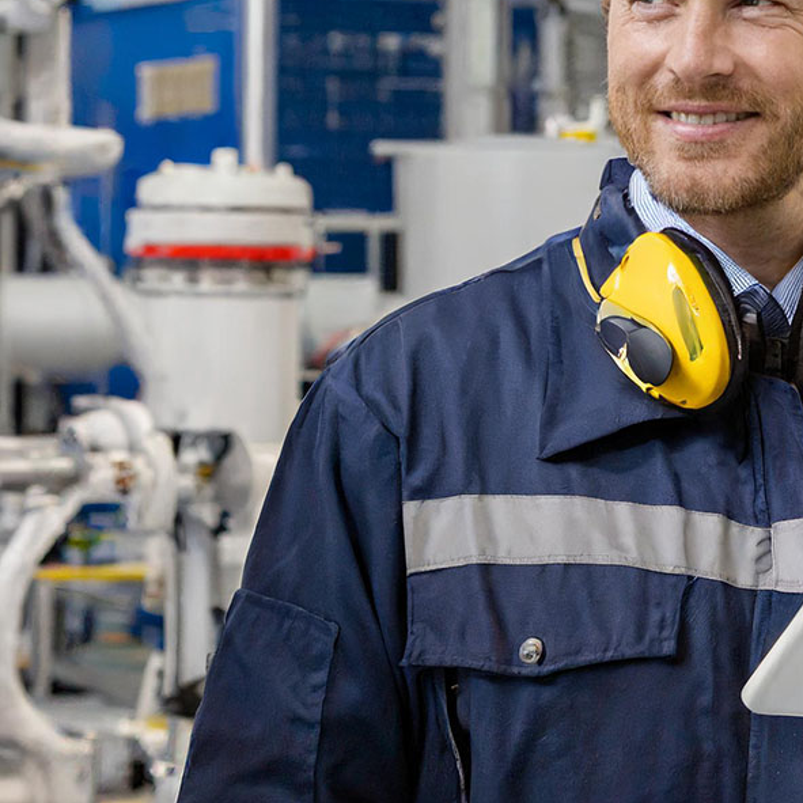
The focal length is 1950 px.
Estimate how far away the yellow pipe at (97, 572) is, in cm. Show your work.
Edges: (34, 575), (146, 572)
Physical size ≈ 28.8 cm
Apparent size = √((146 - 34)² + (575 - 572)²) = 112 px
Distance = focal length × physical size / apparent size = 1950 × 28.8 / 112 = 501.4 cm
